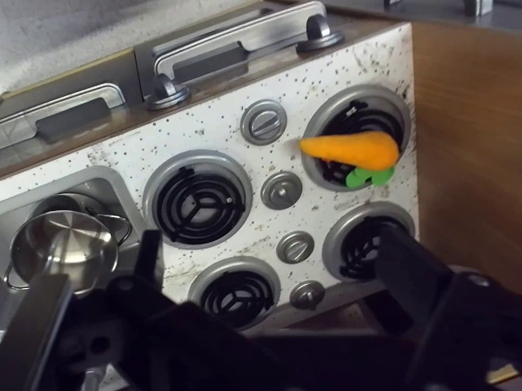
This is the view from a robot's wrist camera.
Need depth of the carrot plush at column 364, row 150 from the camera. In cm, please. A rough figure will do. Estimated at 44 cm.
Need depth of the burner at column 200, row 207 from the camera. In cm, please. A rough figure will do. Estimated at 47 cm.
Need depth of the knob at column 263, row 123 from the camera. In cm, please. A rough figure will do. Estimated at 45 cm.
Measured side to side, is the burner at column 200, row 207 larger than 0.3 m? no
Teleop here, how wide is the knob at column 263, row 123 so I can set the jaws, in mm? I'd say 53 mm.
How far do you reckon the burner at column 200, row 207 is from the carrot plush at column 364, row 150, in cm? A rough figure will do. They're about 19 cm apart.
